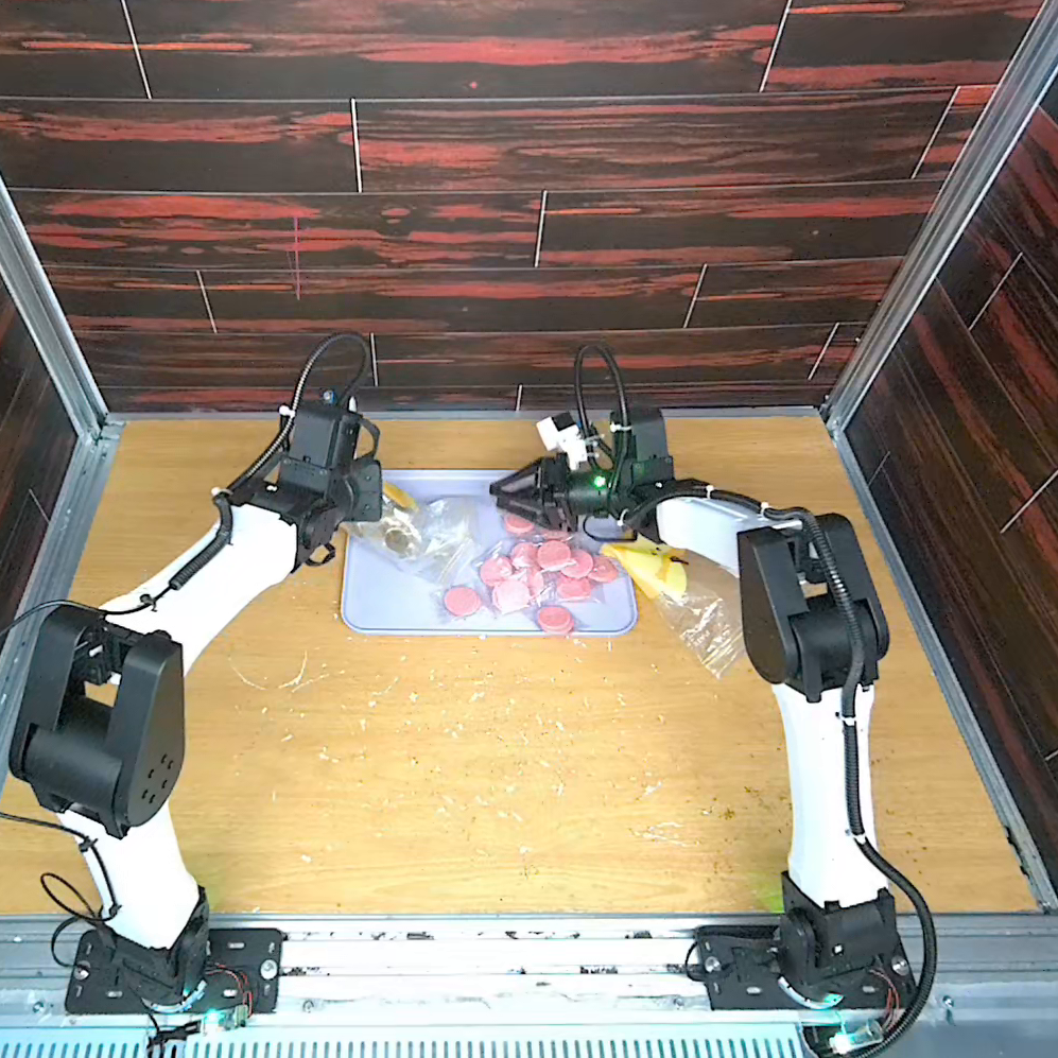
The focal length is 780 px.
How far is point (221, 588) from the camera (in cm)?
56.6
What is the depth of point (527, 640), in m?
0.979
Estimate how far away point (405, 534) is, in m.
0.948
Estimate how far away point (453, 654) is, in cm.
96.7
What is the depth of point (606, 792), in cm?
86.4
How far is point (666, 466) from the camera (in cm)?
89.1
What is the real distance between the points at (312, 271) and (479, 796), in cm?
68.5
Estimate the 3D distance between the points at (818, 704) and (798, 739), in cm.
3.4
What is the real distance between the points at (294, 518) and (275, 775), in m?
0.382
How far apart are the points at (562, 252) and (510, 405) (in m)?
0.287
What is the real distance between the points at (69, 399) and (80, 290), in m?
0.198
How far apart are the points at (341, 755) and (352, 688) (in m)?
0.083
